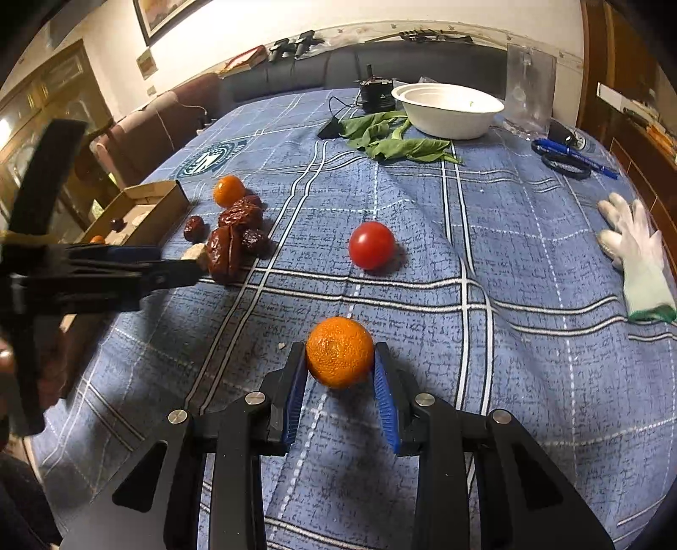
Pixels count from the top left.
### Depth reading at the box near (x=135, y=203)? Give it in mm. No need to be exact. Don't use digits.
three hundred thirty-five millimetres

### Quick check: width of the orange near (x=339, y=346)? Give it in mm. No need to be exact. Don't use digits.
twenty-nine millimetres

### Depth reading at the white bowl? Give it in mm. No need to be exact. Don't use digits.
two hundred fifteen millimetres

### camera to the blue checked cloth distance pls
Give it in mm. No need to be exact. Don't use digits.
one hundred thirty-five millimetres

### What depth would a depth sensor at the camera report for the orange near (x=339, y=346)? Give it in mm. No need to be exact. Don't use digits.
one hundred six millimetres

